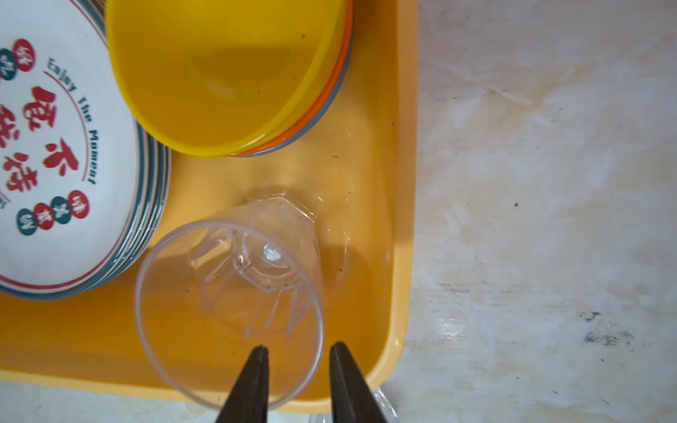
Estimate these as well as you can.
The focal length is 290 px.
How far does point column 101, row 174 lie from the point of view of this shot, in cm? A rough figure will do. Looks like 17 centimeters.
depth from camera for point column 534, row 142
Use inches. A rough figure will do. Depth: 7 inches.
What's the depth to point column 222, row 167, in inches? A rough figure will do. 8 inches from the camera.
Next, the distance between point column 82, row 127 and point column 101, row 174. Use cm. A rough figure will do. I get 3 centimeters.
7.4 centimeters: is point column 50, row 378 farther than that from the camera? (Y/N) Y
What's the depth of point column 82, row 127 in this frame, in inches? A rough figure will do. Estimated at 6 inches.
